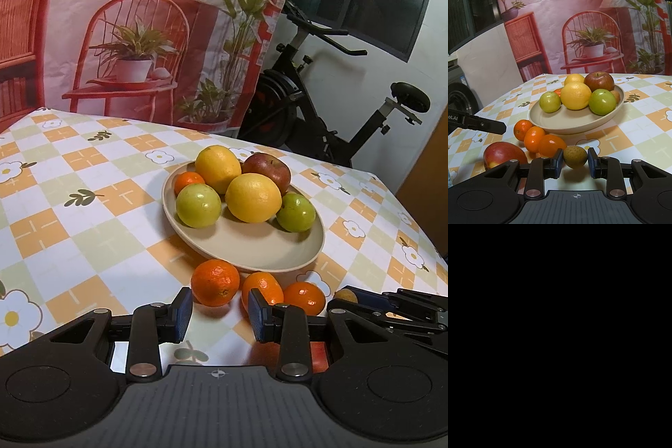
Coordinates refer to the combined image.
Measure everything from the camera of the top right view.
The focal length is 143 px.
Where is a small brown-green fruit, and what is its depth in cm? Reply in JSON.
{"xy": [575, 156], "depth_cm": 13.3}
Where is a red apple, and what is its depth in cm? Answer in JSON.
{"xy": [503, 154], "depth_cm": 13.3}
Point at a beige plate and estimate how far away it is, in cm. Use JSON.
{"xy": [566, 129], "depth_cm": 20.7}
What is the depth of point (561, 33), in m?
0.798
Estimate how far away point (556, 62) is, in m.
0.891
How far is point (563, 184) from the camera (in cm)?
15.7
